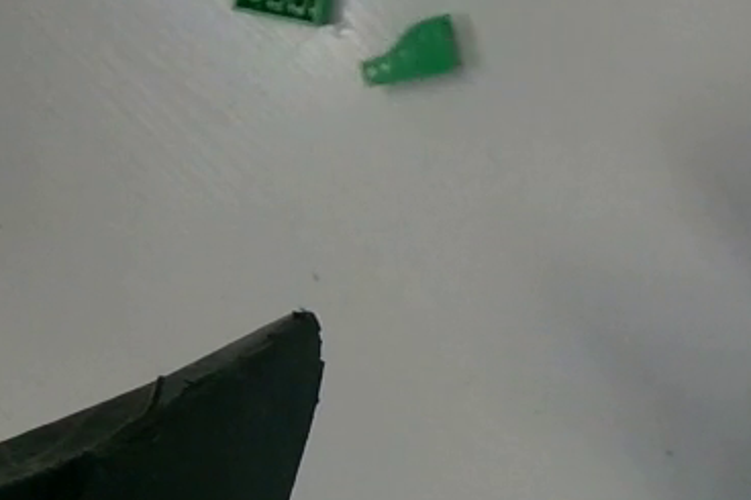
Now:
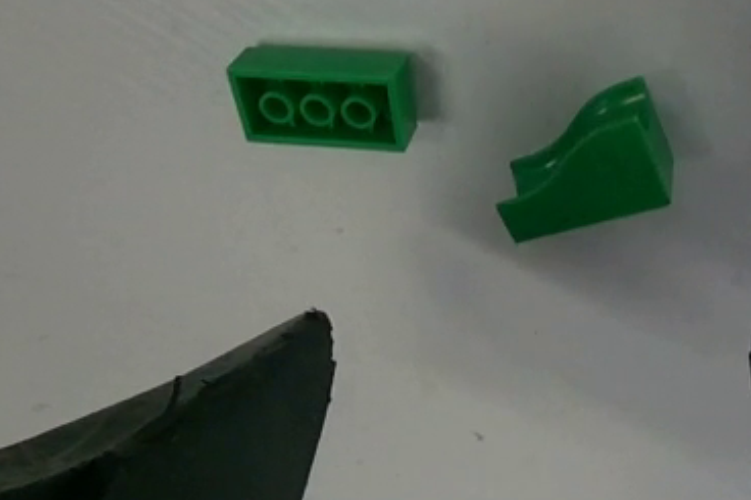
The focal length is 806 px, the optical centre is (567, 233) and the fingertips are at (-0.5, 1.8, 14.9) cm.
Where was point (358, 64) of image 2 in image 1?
out of view
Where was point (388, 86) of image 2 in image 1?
out of view
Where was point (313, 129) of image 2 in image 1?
[270, 8]
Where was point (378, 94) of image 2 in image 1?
out of view
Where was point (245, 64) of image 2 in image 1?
out of view
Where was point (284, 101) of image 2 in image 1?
out of view
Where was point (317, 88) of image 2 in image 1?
out of view
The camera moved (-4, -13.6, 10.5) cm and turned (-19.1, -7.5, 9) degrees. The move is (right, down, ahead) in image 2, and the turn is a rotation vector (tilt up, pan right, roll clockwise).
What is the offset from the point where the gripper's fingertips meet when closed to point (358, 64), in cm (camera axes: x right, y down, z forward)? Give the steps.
Same point in image 1: out of view, so can't triangulate
Depth ~ 14.5 cm
Right of the camera = (x - centre x) * depth / focal length = (358 - 567) * 14.5 / 806 = -3.8 cm
Down from the camera = (y - centre y) * depth / focal length = (64 - 233) * 14.5 / 806 = -3.0 cm
From the fingertips = (right, down, depth) - fingertips = (-3.8, -3.0, 14.5) - (-0.5, 1.8, 14.9) = (-3.3, -4.8, -0.4) cm
Between the fingers? no
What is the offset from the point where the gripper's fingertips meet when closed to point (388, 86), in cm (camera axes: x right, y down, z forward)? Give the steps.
Same point in image 1: out of view, so can't triangulate
Depth ~ 14.2 cm
Right of the camera = (x - centre x) * depth / focal length = (388 - 567) * 14.2 / 806 = -3.2 cm
Down from the camera = (y - centre y) * depth / focal length = (86 - 233) * 14.2 / 806 = -2.6 cm
From the fingertips = (right, down, depth) - fingertips = (-3.2, -2.6, 14.2) - (-0.5, 1.8, 14.9) = (-2.7, -4.4, -0.7) cm
Between the fingers? no
